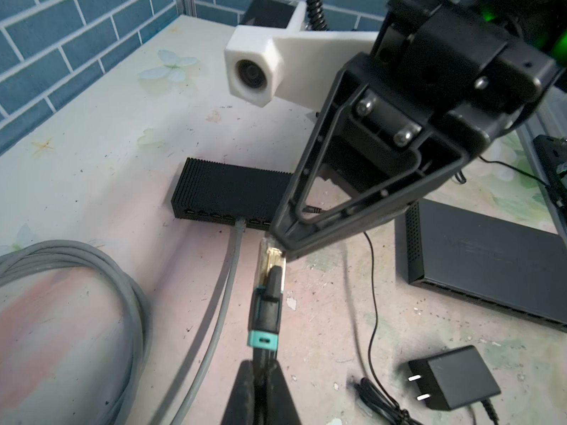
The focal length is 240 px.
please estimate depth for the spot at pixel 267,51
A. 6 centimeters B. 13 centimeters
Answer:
B
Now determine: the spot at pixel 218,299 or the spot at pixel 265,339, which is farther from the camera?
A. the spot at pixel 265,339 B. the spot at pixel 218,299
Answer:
B
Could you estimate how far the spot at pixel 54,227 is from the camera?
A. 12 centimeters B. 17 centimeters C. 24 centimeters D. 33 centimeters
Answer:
C
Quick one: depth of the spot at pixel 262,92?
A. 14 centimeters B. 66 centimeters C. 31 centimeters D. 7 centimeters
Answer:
A
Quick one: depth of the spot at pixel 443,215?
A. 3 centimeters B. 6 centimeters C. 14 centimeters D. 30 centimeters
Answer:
D
